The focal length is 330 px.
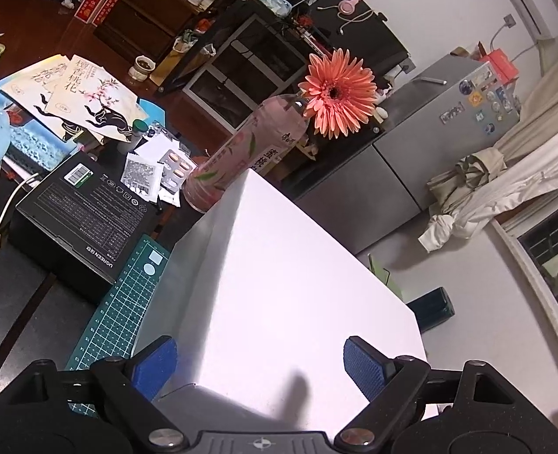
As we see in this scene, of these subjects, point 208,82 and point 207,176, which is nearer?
point 207,176

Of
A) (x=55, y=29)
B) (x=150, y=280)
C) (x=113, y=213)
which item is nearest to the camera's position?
(x=113, y=213)

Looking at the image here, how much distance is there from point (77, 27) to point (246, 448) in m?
2.101

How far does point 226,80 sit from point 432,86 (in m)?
1.149

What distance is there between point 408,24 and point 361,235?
4.450ft

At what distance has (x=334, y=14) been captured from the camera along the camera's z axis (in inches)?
61.10

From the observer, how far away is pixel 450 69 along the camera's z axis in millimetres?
1461

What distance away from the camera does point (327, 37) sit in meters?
1.636

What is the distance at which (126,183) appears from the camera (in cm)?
34.1

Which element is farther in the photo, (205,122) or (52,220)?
(205,122)

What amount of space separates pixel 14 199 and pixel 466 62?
190.5 centimetres

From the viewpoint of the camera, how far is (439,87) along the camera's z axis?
141.2 cm

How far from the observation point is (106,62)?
53.62 inches

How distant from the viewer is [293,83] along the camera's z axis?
175.8 cm

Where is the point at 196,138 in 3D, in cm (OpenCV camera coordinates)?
(-41.6, -46.2, 159.6)

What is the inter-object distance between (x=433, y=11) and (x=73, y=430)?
2261 millimetres

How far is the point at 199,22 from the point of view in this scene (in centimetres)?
144.9

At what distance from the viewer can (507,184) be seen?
1.252 metres

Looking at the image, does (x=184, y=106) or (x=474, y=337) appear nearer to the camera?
(x=474, y=337)

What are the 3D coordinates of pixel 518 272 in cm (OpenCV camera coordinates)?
(100.7, 15.3, 108.7)

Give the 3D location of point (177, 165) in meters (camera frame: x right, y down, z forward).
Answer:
(-0.134, -0.084, 0.420)

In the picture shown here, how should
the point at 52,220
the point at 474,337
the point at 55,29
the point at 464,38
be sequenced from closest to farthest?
the point at 52,220 → the point at 474,337 → the point at 55,29 → the point at 464,38

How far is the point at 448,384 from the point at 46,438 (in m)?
0.110
